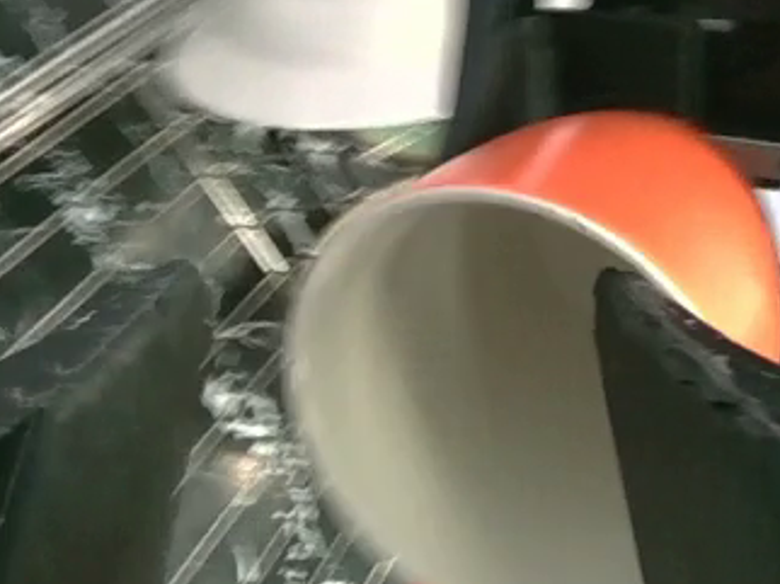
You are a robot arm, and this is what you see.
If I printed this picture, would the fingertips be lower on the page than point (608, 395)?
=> No.
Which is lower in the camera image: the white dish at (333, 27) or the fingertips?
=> The fingertips are lower in the camera image.
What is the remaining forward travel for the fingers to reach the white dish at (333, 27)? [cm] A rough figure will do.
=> The fingertips would draw even with the white dish at (333, 27) after a forward move of 21cm.
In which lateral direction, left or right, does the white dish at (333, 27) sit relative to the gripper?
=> Aligning the TCP with the white dish at (333, 27) requires a shift to the left.
